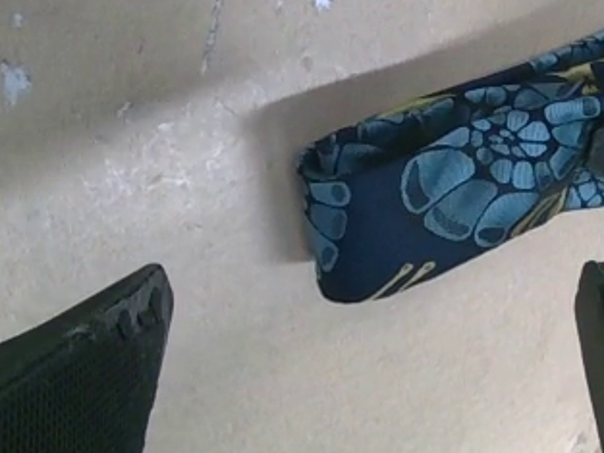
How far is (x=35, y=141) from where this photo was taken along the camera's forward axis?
0.182 m

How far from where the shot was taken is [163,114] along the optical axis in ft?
0.628

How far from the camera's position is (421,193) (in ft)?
0.657

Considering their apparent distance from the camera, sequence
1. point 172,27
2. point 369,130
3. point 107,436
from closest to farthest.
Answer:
1. point 107,436
2. point 172,27
3. point 369,130

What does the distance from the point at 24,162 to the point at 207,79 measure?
4.2 centimetres

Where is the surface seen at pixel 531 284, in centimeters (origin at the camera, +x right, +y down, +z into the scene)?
(7.6, 1.9, 26.7)

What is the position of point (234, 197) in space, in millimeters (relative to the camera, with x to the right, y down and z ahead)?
(-15, -7, 207)

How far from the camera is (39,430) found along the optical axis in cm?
10.4

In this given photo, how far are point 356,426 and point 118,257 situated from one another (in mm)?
95

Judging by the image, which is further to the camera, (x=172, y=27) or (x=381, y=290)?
(x=381, y=290)

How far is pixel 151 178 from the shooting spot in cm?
19.6

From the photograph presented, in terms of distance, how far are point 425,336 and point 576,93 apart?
87mm

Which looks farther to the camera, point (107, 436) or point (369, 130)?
point (369, 130)

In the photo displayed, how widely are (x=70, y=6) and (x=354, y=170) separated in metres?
0.071

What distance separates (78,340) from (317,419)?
14.1 centimetres

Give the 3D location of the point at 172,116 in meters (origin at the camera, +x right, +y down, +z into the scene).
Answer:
(-0.028, -0.025, 0.192)

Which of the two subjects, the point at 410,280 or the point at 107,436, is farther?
the point at 410,280

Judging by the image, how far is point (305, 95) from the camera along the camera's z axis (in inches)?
8.09

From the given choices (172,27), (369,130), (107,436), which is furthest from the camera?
(369,130)

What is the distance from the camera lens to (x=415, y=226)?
202 mm

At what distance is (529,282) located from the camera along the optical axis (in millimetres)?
267

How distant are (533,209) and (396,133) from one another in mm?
42

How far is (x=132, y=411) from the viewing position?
0.134 m
